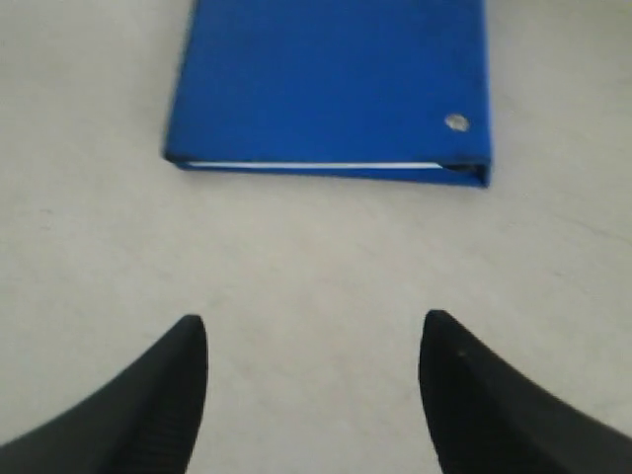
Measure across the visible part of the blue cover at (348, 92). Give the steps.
True size ≈ 14.7 cm
Endpoints: (176, 92), (487, 92)
Apparent size = 487 − 176 = 311 px
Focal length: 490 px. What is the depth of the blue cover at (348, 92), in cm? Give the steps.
Distance = focal length × true size ÷ apparent size = 490 × 14.7 ÷ 311 = 23.2 cm
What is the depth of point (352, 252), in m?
0.212
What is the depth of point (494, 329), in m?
0.190
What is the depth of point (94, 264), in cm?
23.0
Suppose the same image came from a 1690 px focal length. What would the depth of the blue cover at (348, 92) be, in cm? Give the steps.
Distance = focal length × true size ÷ apparent size = 1690 × 14.7 ÷ 311 = 79.9 cm
